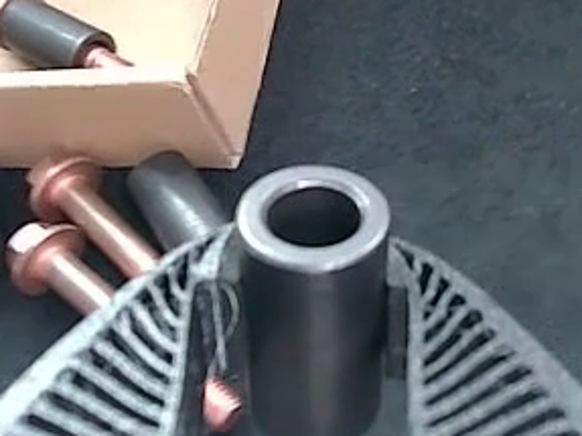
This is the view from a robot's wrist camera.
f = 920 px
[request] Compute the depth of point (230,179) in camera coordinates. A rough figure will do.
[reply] It's about 25 cm away.
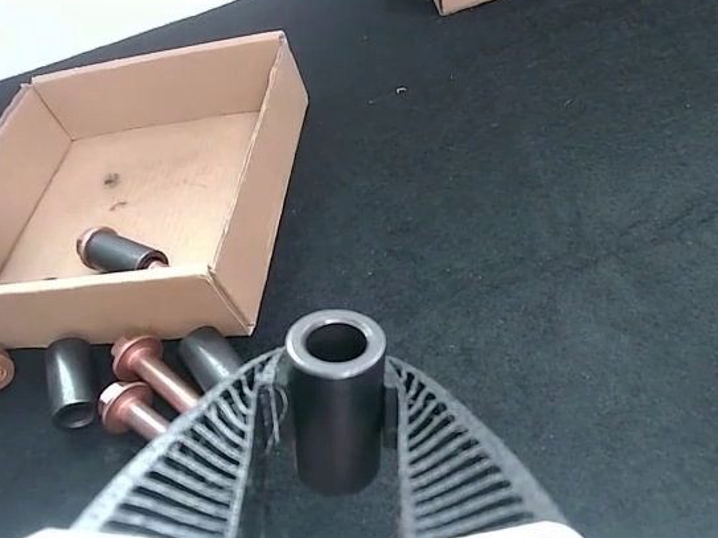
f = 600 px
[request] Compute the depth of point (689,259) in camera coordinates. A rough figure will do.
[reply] It's about 21 cm away.
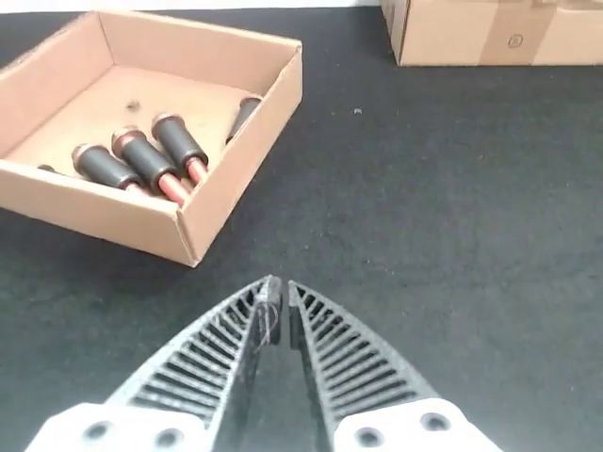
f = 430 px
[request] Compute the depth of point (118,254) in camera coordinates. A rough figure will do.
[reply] It's about 21 cm away.
